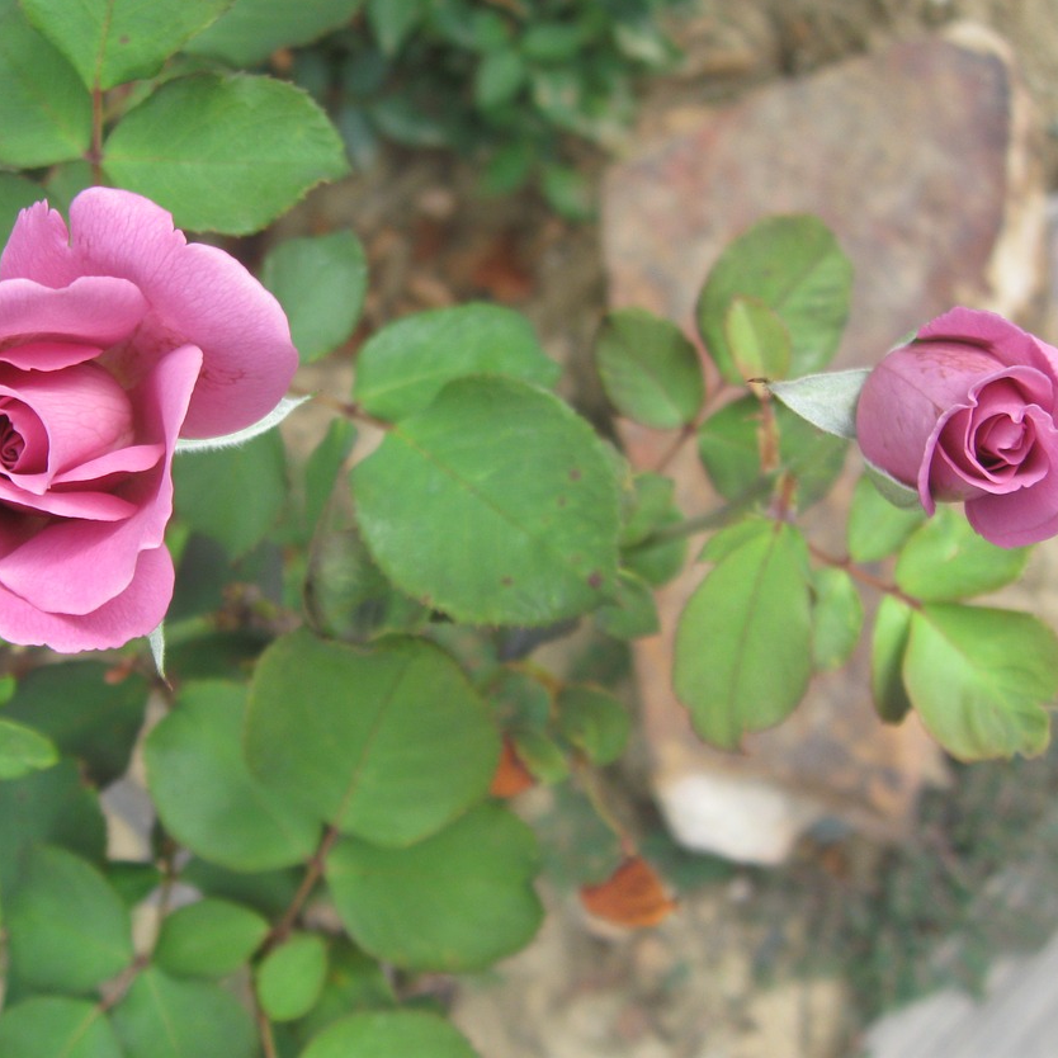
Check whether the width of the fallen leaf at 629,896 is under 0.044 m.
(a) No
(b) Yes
(b)
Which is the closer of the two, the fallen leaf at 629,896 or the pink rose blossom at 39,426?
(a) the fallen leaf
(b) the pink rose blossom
(b)
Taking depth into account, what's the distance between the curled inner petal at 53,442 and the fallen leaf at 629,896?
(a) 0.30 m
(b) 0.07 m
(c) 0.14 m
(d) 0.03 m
(a)
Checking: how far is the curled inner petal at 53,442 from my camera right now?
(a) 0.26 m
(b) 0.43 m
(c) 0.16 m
(a)
